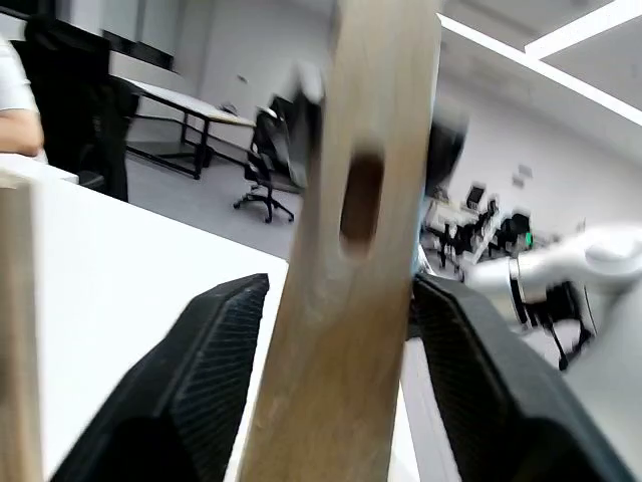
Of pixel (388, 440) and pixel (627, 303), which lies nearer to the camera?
pixel (388, 440)
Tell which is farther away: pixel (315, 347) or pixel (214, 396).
pixel (315, 347)
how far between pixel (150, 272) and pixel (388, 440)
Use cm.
51.8
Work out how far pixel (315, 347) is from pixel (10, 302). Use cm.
16.5
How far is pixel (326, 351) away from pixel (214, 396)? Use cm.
3.5
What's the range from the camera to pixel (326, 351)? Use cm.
8.8
